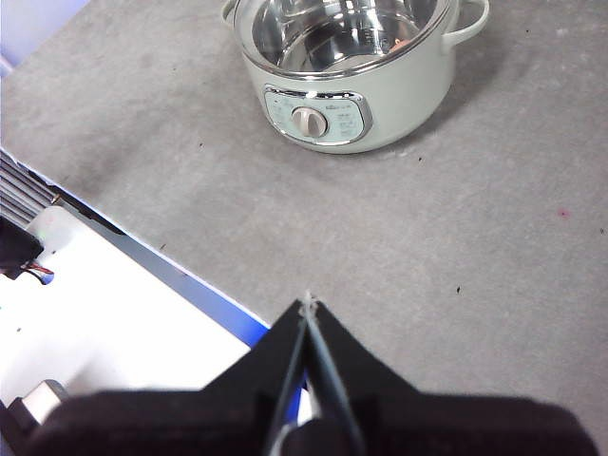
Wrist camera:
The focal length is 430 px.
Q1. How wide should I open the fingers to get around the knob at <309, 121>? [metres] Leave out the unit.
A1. 0.038

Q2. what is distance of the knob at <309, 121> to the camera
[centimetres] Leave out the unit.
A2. 44.1

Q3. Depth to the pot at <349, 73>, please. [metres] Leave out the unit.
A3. 0.404

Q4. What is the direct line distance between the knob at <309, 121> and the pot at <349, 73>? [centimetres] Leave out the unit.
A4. 6.4

